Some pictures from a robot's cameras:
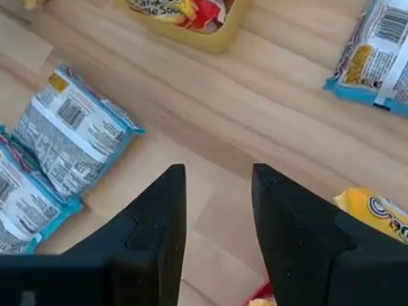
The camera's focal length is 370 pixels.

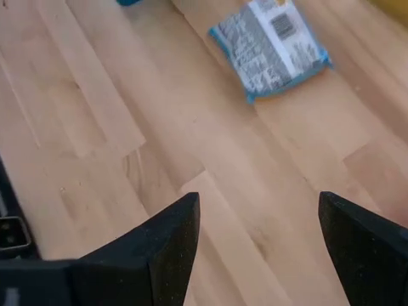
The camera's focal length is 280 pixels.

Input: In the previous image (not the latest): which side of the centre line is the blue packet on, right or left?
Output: left
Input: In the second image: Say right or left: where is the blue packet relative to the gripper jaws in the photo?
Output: right
